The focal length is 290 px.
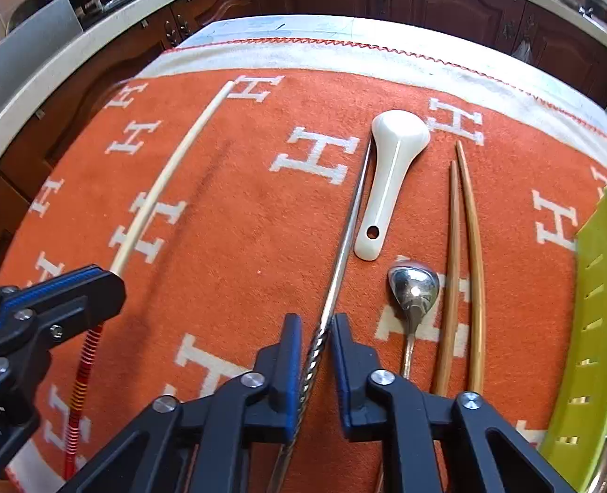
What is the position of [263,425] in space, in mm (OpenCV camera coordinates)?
(-11, 47, 65)

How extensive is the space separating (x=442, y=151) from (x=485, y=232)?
0.065 meters

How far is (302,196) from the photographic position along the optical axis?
16.3 cm

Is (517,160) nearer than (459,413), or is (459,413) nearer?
(459,413)

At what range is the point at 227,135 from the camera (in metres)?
0.197

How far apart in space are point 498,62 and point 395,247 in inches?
12.65

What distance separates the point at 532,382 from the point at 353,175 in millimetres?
157

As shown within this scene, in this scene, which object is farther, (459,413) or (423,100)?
(423,100)

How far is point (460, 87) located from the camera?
208 mm

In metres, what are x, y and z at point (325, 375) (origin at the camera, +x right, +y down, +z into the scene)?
(0.009, 0.057, 0.119)

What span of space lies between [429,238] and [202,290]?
0.405 feet

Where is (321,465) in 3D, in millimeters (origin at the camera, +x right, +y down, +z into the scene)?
(7, 96, 99)

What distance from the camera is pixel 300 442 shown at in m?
0.105

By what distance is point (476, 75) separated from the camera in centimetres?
22.0

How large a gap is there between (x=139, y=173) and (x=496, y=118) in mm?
295

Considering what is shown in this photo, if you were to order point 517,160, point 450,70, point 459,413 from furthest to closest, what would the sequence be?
point 450,70 > point 517,160 > point 459,413

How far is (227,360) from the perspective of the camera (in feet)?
0.411

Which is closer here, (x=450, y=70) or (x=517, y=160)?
(x=517, y=160)

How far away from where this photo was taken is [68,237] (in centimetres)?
17.4

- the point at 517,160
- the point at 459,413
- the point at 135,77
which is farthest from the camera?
the point at 135,77

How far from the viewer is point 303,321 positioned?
0.430ft

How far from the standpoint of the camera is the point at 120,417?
4.45 inches
